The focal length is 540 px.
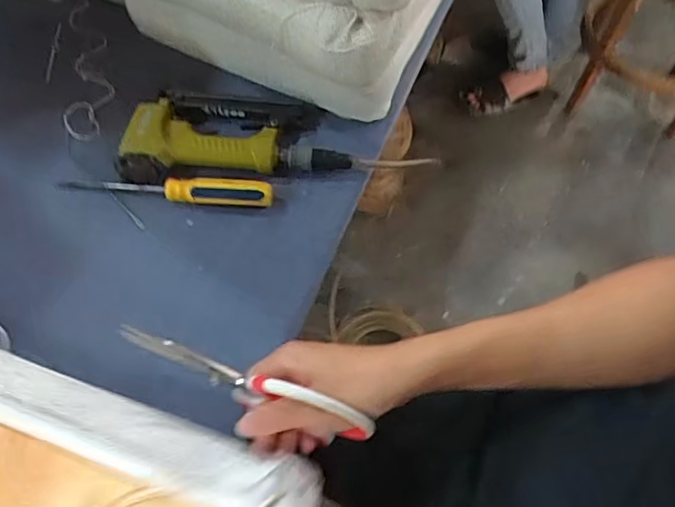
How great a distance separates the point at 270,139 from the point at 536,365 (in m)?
0.37

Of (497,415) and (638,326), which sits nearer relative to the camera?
(638,326)

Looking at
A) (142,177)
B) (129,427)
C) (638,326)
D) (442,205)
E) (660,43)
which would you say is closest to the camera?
(638,326)

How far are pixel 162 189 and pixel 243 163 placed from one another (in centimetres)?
9.3

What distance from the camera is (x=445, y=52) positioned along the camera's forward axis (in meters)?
1.54

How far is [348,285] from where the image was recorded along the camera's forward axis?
135.8 centimetres

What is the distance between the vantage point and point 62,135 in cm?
65.6

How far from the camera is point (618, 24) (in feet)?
4.47

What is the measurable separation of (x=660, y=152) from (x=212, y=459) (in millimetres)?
1642

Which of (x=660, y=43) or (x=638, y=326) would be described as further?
(x=660, y=43)

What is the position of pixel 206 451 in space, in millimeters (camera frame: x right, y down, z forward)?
(-98, 148, 404)

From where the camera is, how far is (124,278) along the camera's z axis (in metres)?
0.55

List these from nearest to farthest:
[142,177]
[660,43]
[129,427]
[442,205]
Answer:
[129,427] < [142,177] < [442,205] < [660,43]

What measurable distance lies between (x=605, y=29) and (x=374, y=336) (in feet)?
3.24

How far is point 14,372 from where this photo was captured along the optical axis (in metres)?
0.43

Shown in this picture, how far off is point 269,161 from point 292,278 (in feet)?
0.45

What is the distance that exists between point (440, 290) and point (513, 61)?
0.67 m

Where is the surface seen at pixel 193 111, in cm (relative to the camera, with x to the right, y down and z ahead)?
(-17.2, -16.9, 64.4)

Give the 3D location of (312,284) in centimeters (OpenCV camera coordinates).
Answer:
(-2.6, 3.2, 56.3)

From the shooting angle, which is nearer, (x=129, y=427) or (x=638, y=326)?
(x=638, y=326)

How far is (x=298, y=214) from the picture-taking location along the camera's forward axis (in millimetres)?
595

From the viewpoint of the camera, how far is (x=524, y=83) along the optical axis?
1557mm

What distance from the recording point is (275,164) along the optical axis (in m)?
0.60
